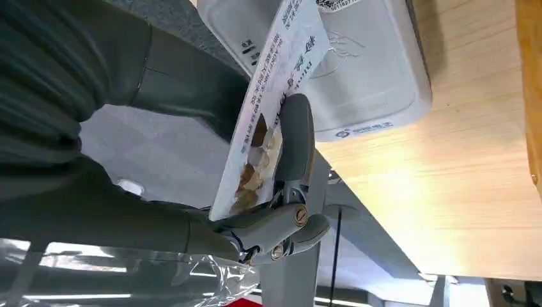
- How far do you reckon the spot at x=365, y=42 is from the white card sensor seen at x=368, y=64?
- I get 0.5 in.
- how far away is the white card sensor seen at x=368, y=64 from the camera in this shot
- Estimated at 5.2 in.
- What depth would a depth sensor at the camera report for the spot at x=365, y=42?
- I'd say 4.9 in.
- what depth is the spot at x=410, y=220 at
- It's 13.0 in away.
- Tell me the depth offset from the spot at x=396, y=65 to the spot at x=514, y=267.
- by 10.0 in
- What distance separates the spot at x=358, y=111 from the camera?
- The spot at x=358, y=111 sits about 6.4 in away.
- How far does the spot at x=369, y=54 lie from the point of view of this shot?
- I'd estimate 5.0 in.
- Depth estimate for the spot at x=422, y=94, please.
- Maybe 5.8 in.
